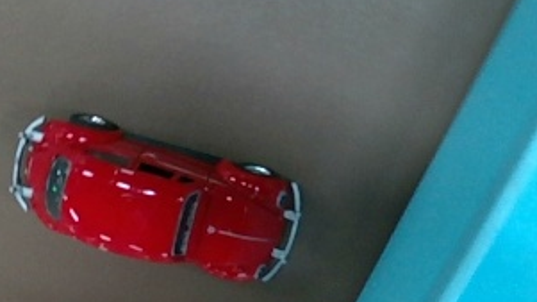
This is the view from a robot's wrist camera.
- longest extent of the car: 11.8 cm
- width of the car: 4.8 cm
